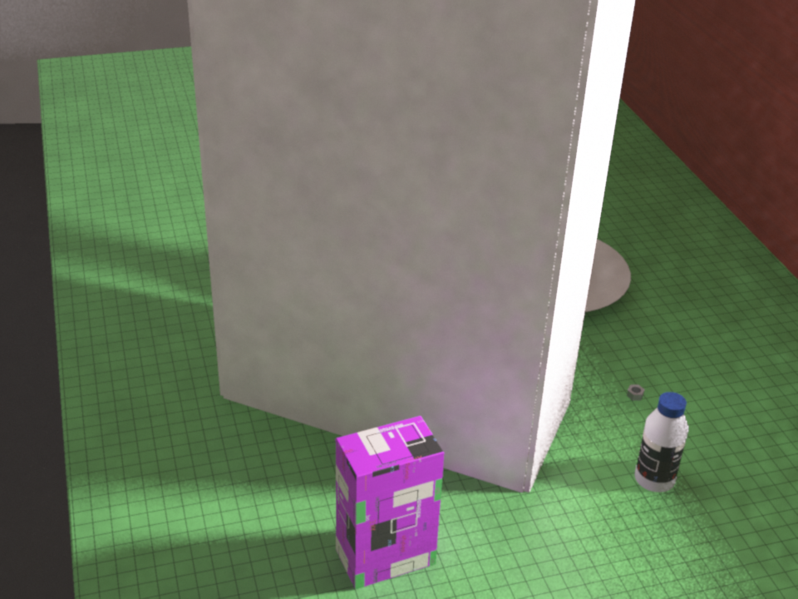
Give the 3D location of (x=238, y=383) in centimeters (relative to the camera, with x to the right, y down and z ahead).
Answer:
(-19.9, 10.3, 138.7)

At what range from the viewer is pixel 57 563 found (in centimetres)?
232.9

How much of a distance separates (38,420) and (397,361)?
1.668 meters

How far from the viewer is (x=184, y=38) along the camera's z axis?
3.743m

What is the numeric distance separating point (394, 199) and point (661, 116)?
39.37 inches

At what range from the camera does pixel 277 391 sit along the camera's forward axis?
4.486 ft

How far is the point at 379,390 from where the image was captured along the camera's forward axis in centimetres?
129.8

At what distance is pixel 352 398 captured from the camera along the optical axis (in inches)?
52.07

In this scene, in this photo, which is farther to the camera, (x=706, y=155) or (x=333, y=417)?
(x=706, y=155)

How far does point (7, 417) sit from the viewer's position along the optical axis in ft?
8.796

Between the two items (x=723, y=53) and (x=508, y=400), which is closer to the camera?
(x=508, y=400)

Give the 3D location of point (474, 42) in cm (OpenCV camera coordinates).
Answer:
(6.8, -23.1, 101.1)

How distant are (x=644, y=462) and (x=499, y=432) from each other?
0.583 ft

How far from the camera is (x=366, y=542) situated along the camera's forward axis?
1.141m

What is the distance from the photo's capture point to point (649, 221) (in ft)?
5.850

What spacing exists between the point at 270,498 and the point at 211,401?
18.6cm

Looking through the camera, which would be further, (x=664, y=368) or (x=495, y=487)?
(x=664, y=368)

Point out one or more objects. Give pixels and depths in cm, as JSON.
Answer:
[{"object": "box", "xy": [387, 501], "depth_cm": 111.7}, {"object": "bottle", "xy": [662, 444], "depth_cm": 126.2}]
